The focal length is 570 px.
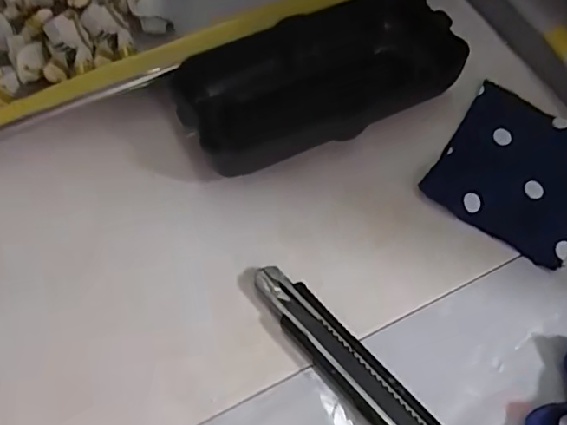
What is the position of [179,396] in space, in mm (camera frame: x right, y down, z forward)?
(-33, 60, 186)

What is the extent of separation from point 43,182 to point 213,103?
7.2 centimetres

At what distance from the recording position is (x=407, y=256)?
0.676ft

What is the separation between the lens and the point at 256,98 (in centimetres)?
24.1

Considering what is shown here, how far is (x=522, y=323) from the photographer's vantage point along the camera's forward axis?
19.2 centimetres

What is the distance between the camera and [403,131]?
22.7cm

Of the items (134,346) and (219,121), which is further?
(219,121)

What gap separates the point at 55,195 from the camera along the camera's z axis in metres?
0.222

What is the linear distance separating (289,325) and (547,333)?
0.090m

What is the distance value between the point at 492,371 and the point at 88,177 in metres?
0.163

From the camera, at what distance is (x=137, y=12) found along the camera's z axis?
256mm

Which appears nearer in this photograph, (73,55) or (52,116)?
(52,116)

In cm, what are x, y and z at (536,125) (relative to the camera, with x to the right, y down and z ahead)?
(10.6, -3.7, 23.4)

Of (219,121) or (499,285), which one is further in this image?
(219,121)

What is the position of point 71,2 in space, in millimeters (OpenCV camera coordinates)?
(-91, -91, 258)

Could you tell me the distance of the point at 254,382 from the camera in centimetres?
18.8

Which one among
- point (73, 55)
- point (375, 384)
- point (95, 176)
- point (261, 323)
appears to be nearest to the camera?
point (375, 384)

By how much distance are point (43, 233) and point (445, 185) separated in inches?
5.96

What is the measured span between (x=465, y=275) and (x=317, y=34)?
11.6cm

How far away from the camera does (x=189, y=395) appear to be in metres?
0.186

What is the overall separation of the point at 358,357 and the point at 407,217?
5.9 centimetres

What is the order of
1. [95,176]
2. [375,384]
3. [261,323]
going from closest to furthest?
[375,384] → [261,323] → [95,176]

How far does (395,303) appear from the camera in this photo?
0.197 meters
